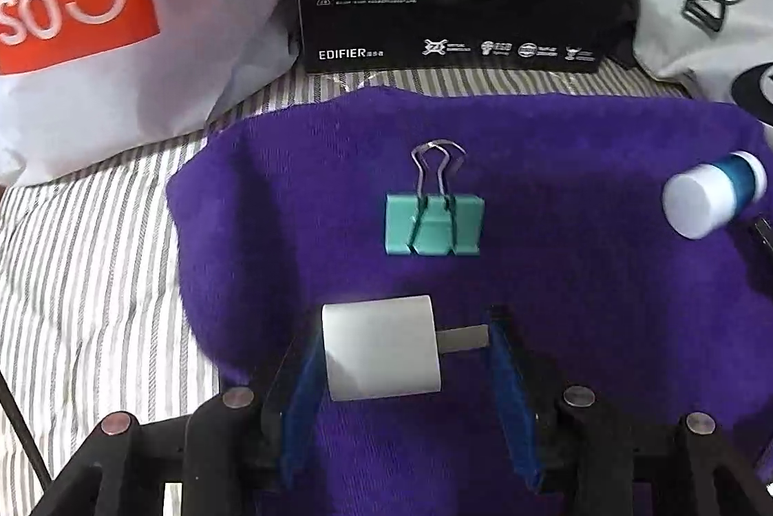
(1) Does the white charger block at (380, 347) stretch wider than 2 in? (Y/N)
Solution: N
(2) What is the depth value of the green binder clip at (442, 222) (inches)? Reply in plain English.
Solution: From where the picture was taken, the green binder clip at (442, 222) is about 7.1 in away.
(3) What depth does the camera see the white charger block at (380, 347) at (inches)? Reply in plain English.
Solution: The distance between the lens and the white charger block at (380, 347) is 3.9 in.
